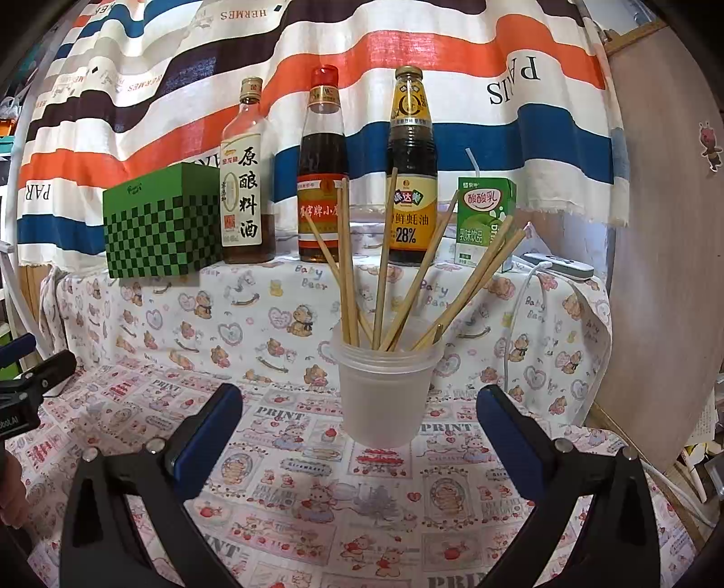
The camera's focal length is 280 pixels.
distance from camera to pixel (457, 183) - 31.2cm
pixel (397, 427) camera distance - 21.9cm
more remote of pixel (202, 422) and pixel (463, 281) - pixel (463, 281)
